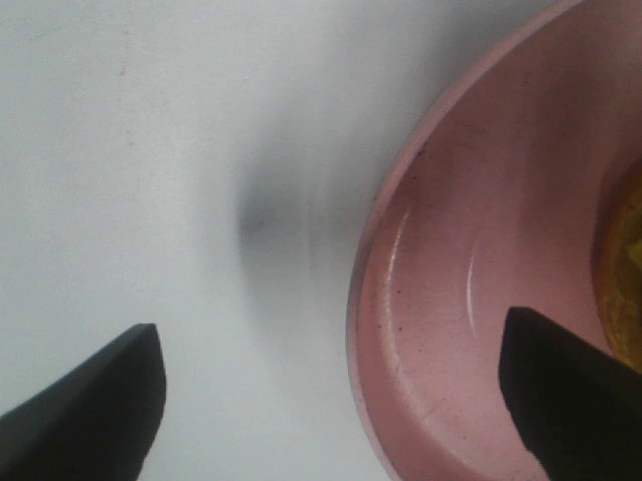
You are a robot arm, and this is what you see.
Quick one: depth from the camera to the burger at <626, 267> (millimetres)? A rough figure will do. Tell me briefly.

Maybe 160 mm.

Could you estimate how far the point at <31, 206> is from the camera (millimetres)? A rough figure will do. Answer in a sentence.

The depth is 163 mm.

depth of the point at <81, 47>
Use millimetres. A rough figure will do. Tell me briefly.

Roughly 152 mm from the viewpoint.

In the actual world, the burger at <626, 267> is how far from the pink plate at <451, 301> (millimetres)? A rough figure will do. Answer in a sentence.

They're about 54 mm apart.

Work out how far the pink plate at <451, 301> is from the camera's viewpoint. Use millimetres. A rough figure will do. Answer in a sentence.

I'd say 171 mm.

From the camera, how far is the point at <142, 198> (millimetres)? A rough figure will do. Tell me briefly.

Estimated at 164 mm.

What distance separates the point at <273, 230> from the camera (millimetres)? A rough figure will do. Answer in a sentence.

Its depth is about 168 mm.

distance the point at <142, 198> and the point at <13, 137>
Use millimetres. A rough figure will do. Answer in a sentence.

My estimate is 43 mm.

